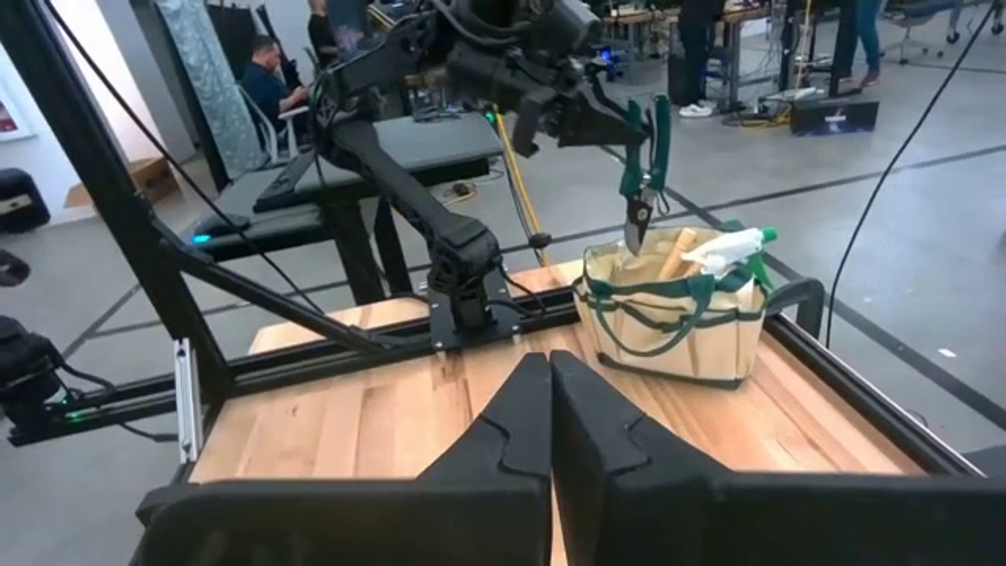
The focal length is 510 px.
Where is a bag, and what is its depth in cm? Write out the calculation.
Location: (671, 329)
Opposite edges: (573, 283), (762, 319)
Size in pixels = √((762 − 573)² + (319 − 283)²) = 192 px
Actual size ≈ 20.9 cm
Distance = focal length × actual size ÷ size in pixels = 510 × 20.9 ÷ 192 = 55.5 cm
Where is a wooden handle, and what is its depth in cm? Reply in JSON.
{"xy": [686, 238], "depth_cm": 61.1}
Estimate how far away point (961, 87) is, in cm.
423.9
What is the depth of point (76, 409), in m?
0.70
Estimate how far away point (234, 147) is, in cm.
460.9
